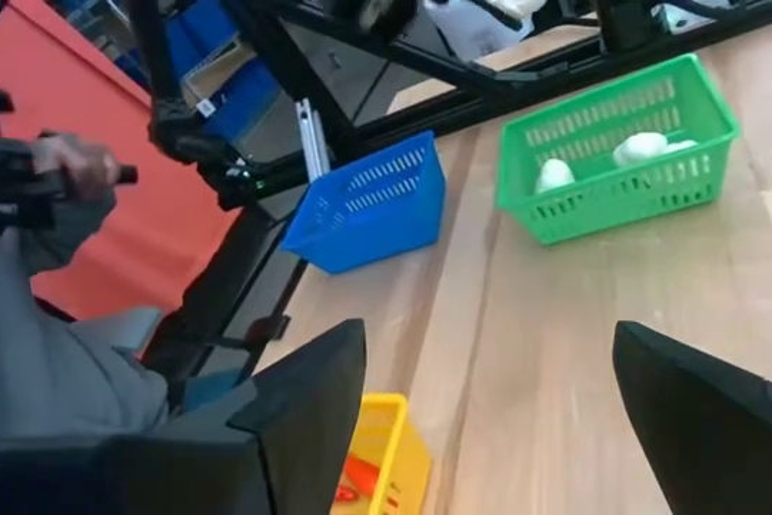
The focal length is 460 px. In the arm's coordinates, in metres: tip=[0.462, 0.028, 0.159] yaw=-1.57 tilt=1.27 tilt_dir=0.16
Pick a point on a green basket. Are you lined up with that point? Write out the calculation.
Green basket: at (621, 150)
Going straight down, the gripper lands: below the image
Offset right in the image ≈ 0.069 m
Offset up in the image ≈ 0.242 m
Image right, in the arm's axes = (cos(yaw), sin(yaw)) = (cos(-1.57), sin(-1.57)) = (0.001, -1.000)
Image up, in the arm's axes = (-sin(yaw), cos(yaw)) = (1.000, 0.001)
Move = offset right × image right + offset up × image up = 0.069 × (0.001, -1.000) + 0.242 × (1.000, 0.001) = (0.242, -0.069) m
New position = tip + move = (0.462, 0.028) + (0.242, -0.069) = (0.704, -0.041) m
Distance to move = √(0.242² + (-0.069)²) = 0.252 m
Lined up (within 0.02 m)? 0.252 ≥ 0.02, so no
